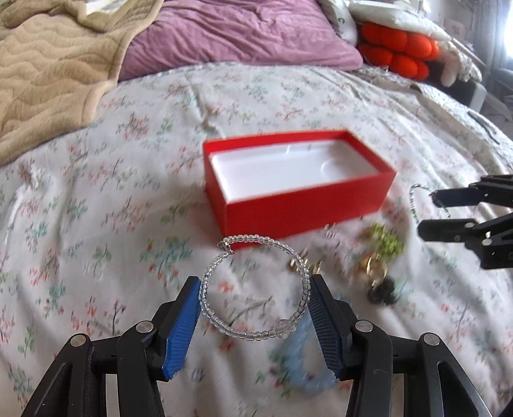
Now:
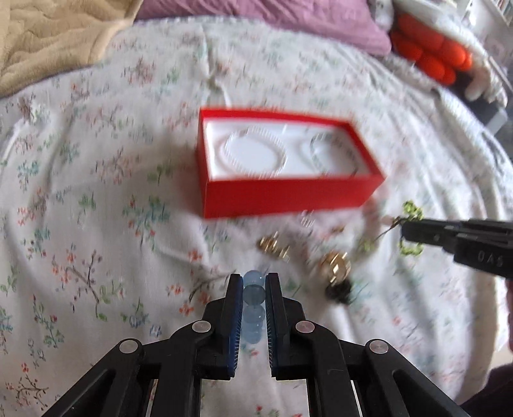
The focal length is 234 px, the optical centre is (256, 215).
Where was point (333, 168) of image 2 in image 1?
[343, 174]
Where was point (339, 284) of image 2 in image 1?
[380, 285]
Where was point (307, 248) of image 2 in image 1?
[340, 258]
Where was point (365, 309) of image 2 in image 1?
[411, 304]
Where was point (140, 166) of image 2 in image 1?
[152, 211]
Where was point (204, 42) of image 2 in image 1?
[190, 89]
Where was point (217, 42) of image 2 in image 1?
[203, 87]
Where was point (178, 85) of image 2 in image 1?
[173, 132]
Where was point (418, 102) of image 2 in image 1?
[402, 102]
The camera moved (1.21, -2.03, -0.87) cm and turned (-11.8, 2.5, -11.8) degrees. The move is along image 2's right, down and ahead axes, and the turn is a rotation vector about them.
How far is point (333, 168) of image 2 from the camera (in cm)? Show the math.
Same point in image 1: (343, 174)
Lens distortion: too large to triangulate
Depth ~ 23.3 cm
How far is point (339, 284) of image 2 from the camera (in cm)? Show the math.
Same point in image 1: (380, 285)
Lens distortion: too large to triangulate
Depth ~ 19.8 cm
